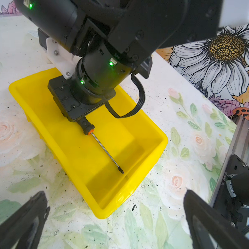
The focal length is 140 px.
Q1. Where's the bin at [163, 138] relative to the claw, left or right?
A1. Right, that's it.

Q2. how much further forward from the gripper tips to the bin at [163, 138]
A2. Roughly 160 mm ahead of the tips.

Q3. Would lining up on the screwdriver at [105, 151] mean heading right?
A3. no

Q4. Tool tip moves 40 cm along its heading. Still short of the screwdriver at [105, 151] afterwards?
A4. no

